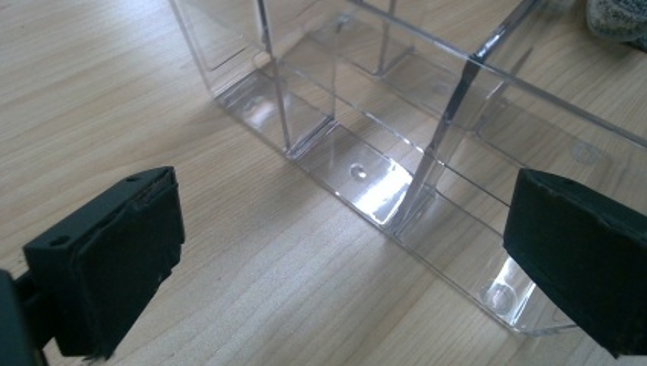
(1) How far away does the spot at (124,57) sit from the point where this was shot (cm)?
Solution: In this image, the depth of the spot at (124,57) is roughly 26.1 cm.
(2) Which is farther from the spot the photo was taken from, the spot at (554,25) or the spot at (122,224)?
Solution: Given the spot at (554,25) and the spot at (122,224), the farther one from the lens is the spot at (554,25).
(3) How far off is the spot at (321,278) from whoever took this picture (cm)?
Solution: The spot at (321,278) sits 17.6 cm from the camera.
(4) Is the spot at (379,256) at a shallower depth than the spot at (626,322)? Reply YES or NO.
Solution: NO
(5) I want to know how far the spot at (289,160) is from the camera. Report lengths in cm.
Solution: The distance between the lens and the spot at (289,160) is 21.3 cm.
